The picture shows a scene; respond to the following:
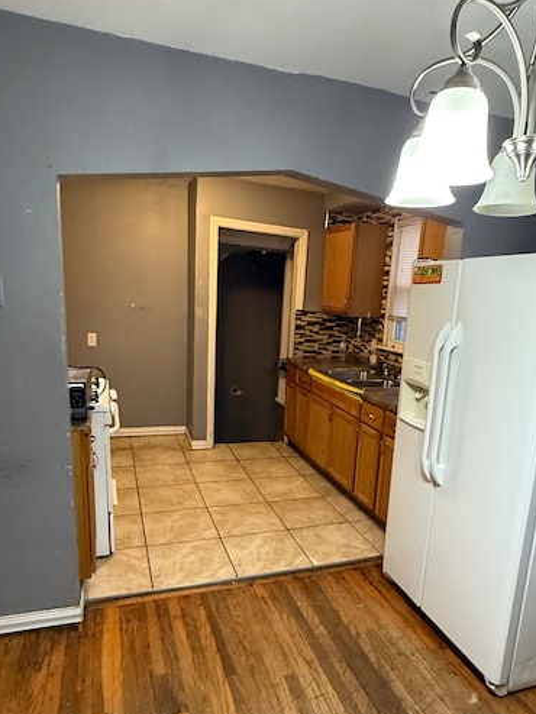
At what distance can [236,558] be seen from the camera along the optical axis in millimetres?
2805

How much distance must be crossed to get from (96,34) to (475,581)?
2.68 metres

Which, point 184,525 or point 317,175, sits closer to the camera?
point 317,175

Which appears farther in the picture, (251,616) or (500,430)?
(251,616)

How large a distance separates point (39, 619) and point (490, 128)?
3.22m

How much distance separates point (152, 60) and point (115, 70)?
15 cm

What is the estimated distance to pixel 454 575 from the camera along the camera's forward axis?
2087 millimetres

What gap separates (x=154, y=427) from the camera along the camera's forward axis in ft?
16.8

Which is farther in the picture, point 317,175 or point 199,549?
point 199,549

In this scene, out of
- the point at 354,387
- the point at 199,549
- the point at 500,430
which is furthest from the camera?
the point at 354,387

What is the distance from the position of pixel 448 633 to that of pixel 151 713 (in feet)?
4.46

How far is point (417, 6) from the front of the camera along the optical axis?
1741 millimetres

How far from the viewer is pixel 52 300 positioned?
6.77ft

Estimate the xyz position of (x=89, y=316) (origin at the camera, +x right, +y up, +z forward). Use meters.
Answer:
(-1.71, 0.34, 4.82)

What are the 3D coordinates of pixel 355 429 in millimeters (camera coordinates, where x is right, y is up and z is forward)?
(673, -577, 3617)

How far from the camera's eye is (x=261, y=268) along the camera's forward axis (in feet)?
17.7

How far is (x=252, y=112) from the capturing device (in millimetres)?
2220

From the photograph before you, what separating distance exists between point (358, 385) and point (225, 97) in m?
2.41

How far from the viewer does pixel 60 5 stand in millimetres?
1885

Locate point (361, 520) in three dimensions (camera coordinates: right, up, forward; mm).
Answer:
(687, -1216, 3389)

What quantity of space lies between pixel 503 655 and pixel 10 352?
2.37 metres

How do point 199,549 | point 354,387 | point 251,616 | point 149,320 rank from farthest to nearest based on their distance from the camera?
1. point 149,320
2. point 354,387
3. point 199,549
4. point 251,616

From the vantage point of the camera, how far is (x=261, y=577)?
8.67 ft
